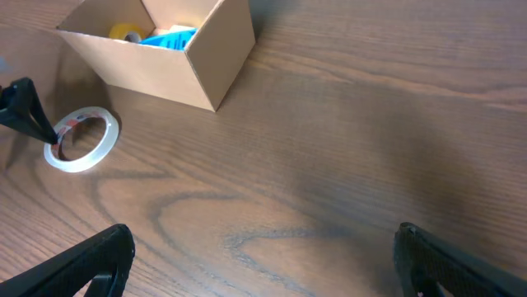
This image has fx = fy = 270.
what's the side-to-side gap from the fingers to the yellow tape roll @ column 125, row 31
Left 19.7cm
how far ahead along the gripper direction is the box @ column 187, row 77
22.7cm
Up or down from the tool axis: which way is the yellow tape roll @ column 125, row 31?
Up
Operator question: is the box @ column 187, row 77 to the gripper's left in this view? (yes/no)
Yes
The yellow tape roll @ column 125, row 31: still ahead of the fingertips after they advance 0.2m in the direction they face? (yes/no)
Yes
